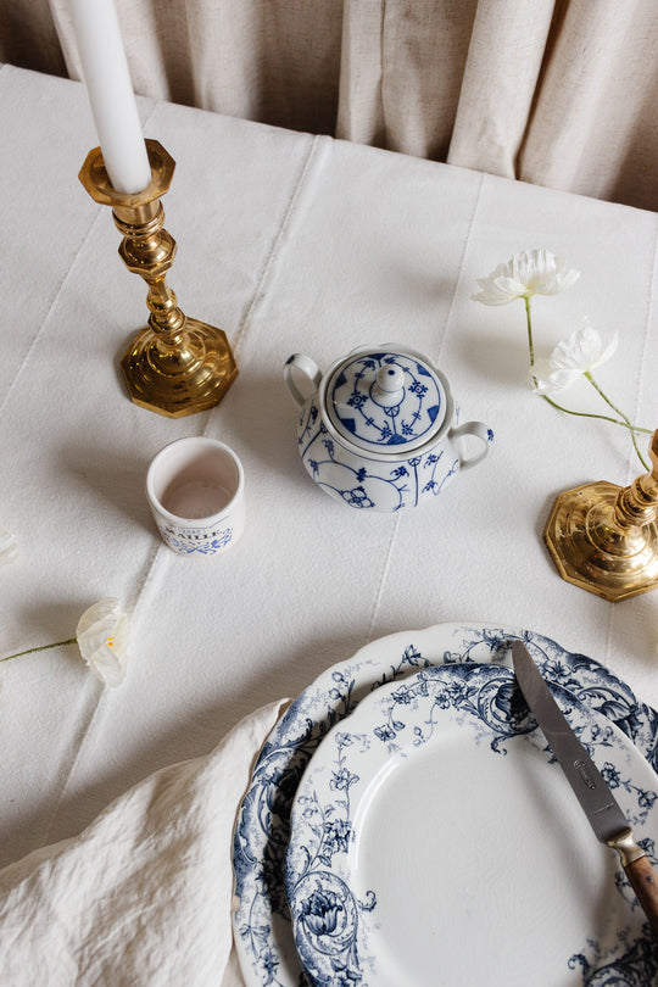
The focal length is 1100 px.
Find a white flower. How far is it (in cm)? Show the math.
Location: (527, 278)
Edge pixels: (472, 295), (579, 271)
Size in pixels = sqrt((579 - 472)**2 + (295 - 271)**2) = 110 px
Actual size ~ 8.1 cm
Depth = focal length * actual size / size in pixels = 1100 * 8.1 / 110 = 81.0 cm
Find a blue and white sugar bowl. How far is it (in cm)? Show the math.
Location: (379, 428)
Edge pixels: (284, 379), (469, 467)
Size in pixels = sqrt((469 - 284)**2 + (467 - 379)**2) = 205 px
Actual size ~ 13.3 cm
Depth = focal length * actual size / size in pixels = 1100 * 13.3 / 205 = 71.4 cm
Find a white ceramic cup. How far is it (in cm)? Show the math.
Location: (198, 496)
Edge pixels: (188, 438), (206, 555)
Size in pixels = sqrt((206 - 188)**2 + (555 - 438)**2) = 118 px
Actual size ~ 8.0 cm
Depth = focal length * actual size / size in pixels = 1100 * 8.0 / 118 = 74.6 cm
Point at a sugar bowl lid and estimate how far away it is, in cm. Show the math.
Location: (386, 400)
Edge pixels: (325, 392), (447, 406)
Size in pixels = sqrt((447 - 325)**2 + (406 - 392)**2) = 123 px
Actual size ~ 7.8 cm
Depth = focal length * actual size / size in pixels = 1100 * 7.8 / 123 = 69.8 cm
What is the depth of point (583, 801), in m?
0.66
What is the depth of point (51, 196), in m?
0.91
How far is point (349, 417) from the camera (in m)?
0.70
